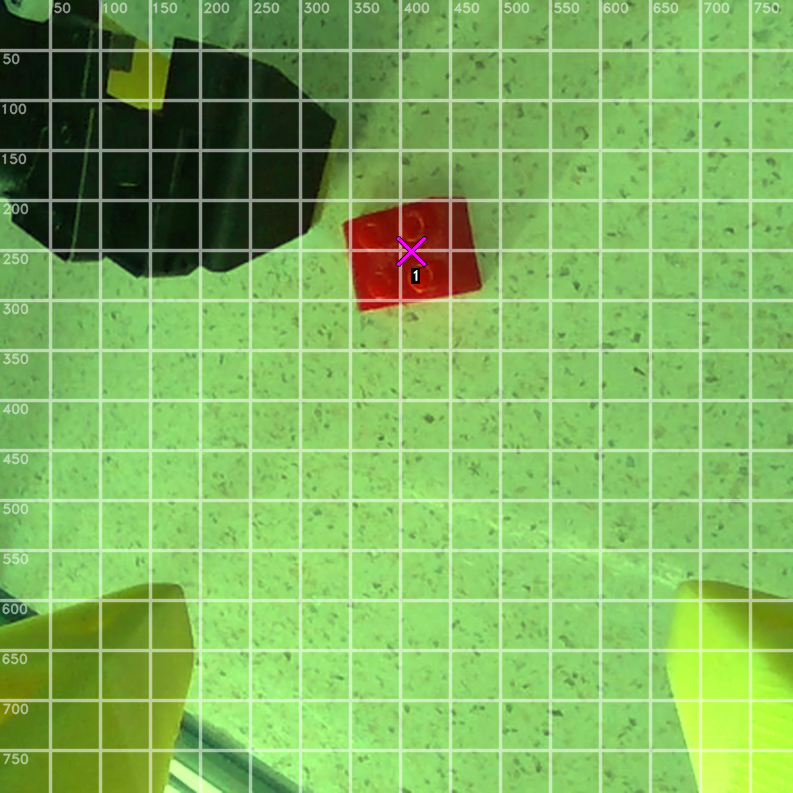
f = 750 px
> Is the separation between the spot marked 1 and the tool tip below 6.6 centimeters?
no
